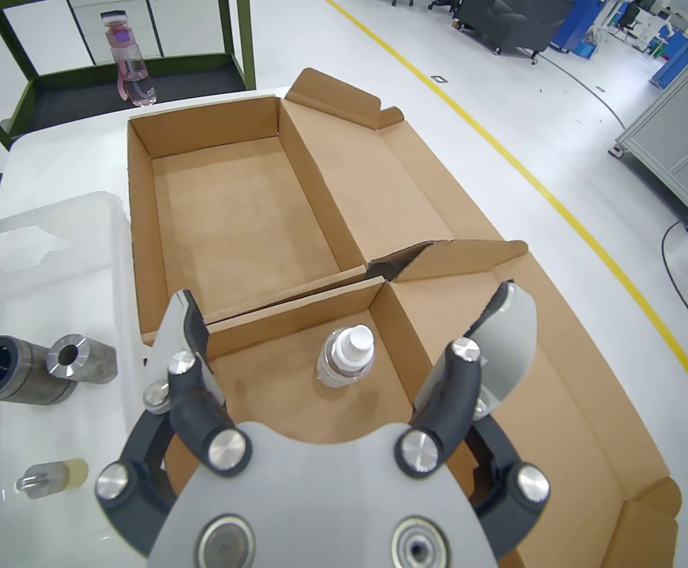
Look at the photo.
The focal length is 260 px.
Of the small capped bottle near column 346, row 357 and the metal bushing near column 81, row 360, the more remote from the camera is the metal bushing.
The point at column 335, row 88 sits 41 cm from the camera.
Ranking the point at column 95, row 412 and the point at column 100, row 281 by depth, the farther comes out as the point at column 100, row 281.
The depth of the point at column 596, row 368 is 29 cm.
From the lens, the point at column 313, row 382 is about 27 cm away.
